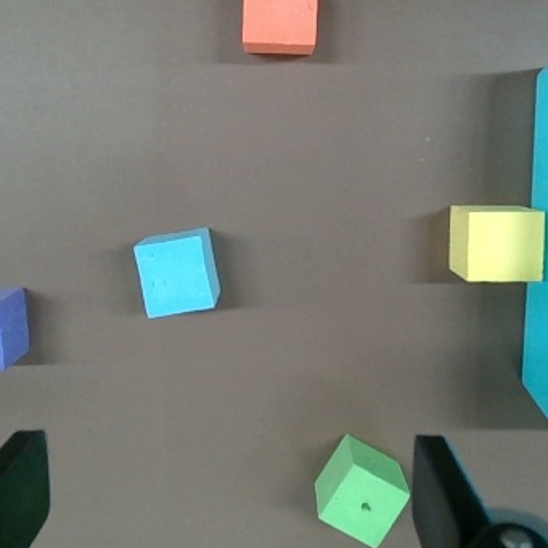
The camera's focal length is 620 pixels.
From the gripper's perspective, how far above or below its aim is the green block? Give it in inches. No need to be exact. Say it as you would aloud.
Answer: Eight inches down.
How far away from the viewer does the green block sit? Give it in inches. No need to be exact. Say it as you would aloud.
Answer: Twenty-one inches.
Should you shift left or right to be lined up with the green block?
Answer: Right.
